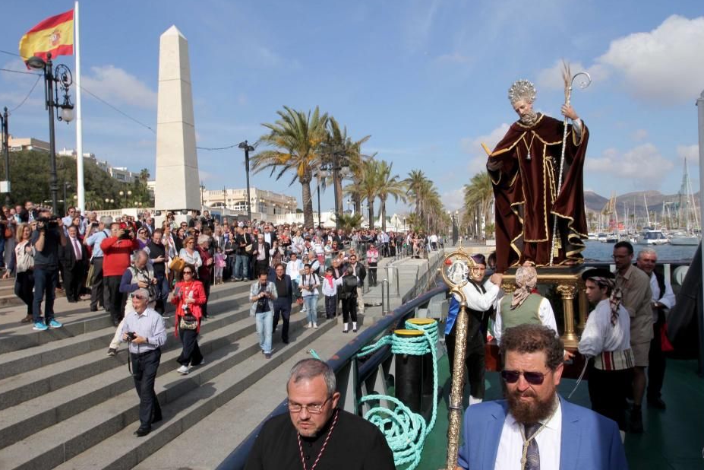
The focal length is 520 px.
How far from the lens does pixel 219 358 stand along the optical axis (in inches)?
394

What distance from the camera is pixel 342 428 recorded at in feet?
7.46

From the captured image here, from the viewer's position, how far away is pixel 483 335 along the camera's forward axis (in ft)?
17.5

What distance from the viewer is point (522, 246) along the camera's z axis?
5.92m

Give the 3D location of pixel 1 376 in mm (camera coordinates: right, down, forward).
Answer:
(-4717, 1899, 7017)

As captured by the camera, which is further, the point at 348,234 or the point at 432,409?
the point at 348,234

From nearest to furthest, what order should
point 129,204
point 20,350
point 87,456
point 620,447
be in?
point 620,447 < point 87,456 < point 20,350 < point 129,204

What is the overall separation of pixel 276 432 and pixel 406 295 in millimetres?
16479

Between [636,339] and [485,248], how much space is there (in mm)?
35551

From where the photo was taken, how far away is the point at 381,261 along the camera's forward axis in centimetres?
2810

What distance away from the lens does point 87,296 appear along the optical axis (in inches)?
465

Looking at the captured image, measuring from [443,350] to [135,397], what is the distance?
4.56 m

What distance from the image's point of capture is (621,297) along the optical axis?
13.8 feet

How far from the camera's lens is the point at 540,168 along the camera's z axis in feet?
19.0

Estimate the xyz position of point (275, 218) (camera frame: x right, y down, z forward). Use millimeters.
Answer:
(-9771, -2075, 66633)

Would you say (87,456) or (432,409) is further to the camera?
(87,456)

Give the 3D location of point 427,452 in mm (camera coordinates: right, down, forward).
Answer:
(607, 1752, 4228)

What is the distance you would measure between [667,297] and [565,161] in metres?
1.82

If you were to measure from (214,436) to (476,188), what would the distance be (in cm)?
5608

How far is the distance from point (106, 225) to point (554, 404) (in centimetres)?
1250

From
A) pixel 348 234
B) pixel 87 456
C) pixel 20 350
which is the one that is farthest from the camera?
pixel 348 234

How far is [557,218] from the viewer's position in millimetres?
5766

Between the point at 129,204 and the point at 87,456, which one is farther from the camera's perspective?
the point at 129,204
